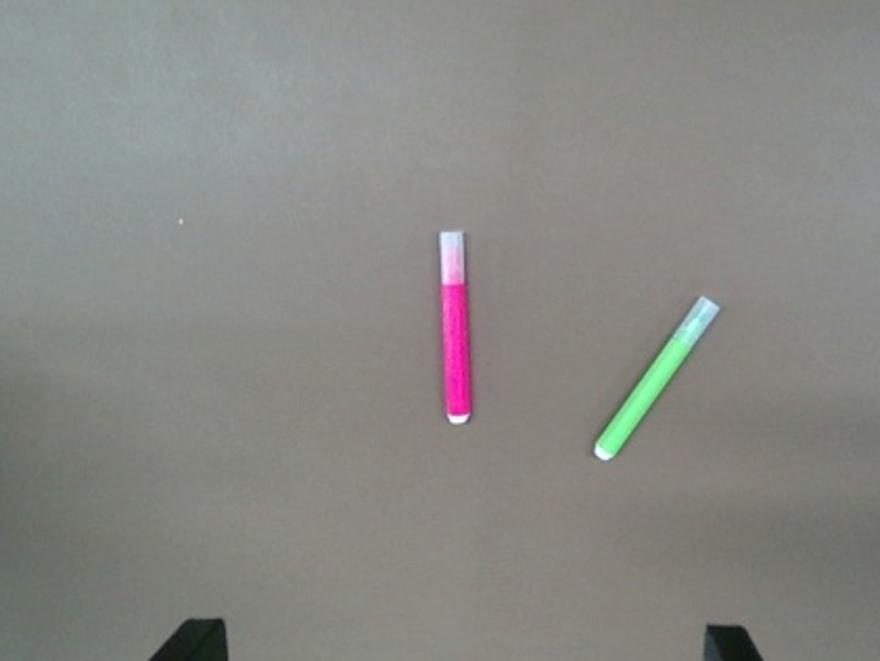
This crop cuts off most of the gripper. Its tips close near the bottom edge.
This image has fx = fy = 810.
<question>Compute the displacement from the fingertips to the green pen near 692,327 in the end-effector frame. Reply in plain English.</question>
<answer>Looks like 12.7 centimeters to the right, 3.0 centimeters up and 39.2 centimeters forward.</answer>
<question>Across and up/down, how far is the magenta pen near 450,241 from where the TCP is pointing? Answer in a sentence.</question>
<answer>Move the gripper 3.8 centimeters to the left and 8.8 centimeters up.</answer>
<question>How far must I push the gripper forward so the fingertips line up with the magenta pen near 450,241? Tell me briefly.</question>
<answer>39.8 centimeters along the approach axis.</answer>
